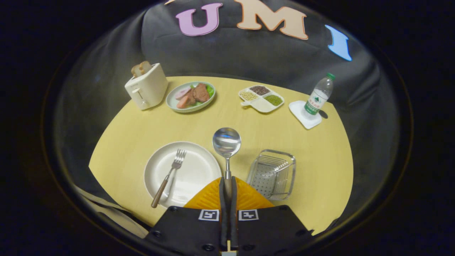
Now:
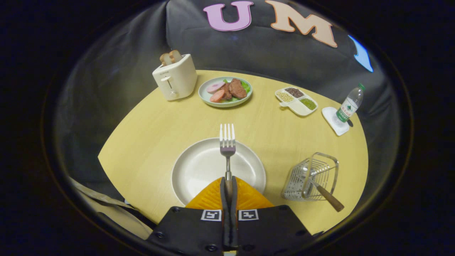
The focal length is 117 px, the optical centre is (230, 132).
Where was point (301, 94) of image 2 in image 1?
[267, 91]
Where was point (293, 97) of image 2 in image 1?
[257, 95]
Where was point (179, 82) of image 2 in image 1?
[148, 92]
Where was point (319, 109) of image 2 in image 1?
[286, 104]
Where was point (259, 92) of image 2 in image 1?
[223, 94]
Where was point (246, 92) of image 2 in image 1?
[209, 95]
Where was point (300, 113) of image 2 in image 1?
[262, 110]
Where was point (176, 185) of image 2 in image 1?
[149, 186]
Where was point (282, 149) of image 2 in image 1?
[243, 148]
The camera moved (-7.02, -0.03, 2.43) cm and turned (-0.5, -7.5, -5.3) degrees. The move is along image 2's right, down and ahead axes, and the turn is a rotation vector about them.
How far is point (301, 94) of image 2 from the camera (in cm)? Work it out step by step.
Same point in image 1: (267, 91)
Lens distortion: too large to triangulate
Depth ≈ 42.0 cm
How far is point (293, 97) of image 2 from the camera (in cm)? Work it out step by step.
Same point in image 1: (257, 95)
Lens distortion: too large to triangulate
Depth ≈ 40.9 cm
